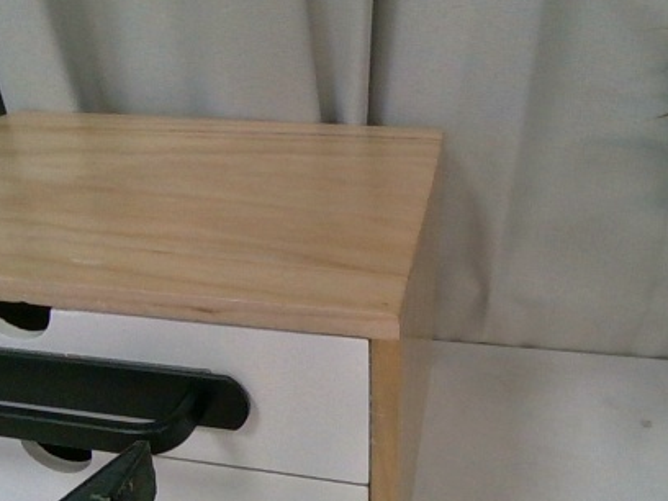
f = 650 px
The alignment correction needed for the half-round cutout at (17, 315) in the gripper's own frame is 16.6 centimetres to the left and 8.3 centimetres down.
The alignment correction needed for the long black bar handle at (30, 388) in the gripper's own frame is 15.6 centimetres to the left and 10.7 centimetres down.
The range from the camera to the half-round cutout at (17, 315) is 30.1 centimetres.
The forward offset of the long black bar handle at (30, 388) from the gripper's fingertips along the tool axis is 16.0 centimetres.
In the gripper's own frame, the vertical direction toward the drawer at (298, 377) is down.
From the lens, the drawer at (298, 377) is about 27.4 centimetres away.
